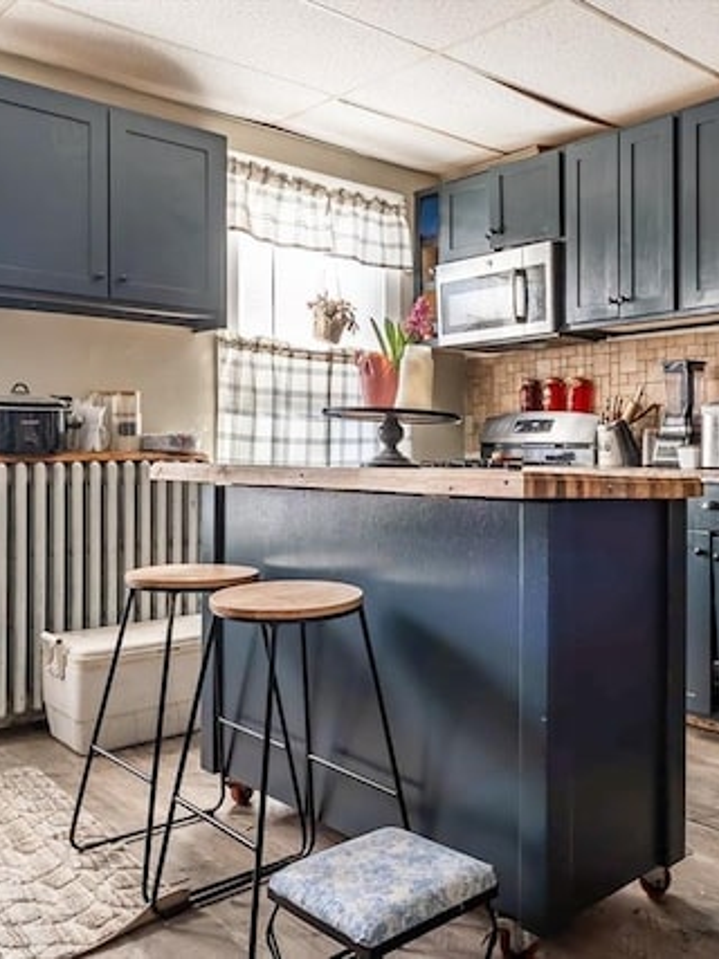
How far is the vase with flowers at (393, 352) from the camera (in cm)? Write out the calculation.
Opposite edges: (420, 294), (390, 406)
True size ≈ 30.6 cm
Apparent size = √((420 - 390)² + (406 - 294)²) = 116 px
Focal length ≈ 910 px
Depth = focal length · true size / apparent size = 910 · 30.6 / 116 = 240.1 cm
